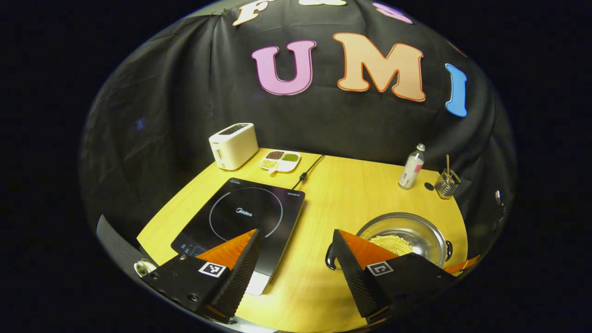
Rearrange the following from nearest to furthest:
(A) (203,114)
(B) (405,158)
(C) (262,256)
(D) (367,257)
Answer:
(D) (367,257)
(C) (262,256)
(B) (405,158)
(A) (203,114)

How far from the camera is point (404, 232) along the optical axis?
25.5 cm

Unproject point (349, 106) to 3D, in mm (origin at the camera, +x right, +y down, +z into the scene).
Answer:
(197, -267, 482)

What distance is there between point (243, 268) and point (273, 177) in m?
0.466

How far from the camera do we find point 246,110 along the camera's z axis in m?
0.630

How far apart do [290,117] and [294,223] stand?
0.476 m

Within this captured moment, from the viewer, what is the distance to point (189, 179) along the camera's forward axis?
0.673 m

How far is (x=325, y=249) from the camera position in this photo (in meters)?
0.296

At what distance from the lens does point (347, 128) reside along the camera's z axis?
0.542m

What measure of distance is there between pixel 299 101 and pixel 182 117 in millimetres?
592

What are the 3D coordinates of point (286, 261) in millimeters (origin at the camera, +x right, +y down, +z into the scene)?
(-23, 236, 273)

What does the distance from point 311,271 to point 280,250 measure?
9.2cm

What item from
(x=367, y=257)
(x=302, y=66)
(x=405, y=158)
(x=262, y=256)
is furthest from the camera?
(x=405, y=158)

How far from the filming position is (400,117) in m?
0.428

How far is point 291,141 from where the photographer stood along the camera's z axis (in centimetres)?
66.3

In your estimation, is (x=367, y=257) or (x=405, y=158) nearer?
(x=367, y=257)

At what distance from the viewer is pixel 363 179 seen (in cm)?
51.1

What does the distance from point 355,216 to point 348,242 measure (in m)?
0.299

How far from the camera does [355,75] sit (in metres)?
0.389

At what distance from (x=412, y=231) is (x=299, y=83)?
2.154 feet

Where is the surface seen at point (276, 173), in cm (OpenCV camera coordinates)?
(-7.6, 2.0, 56.2)

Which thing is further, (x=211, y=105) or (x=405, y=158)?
(x=211, y=105)
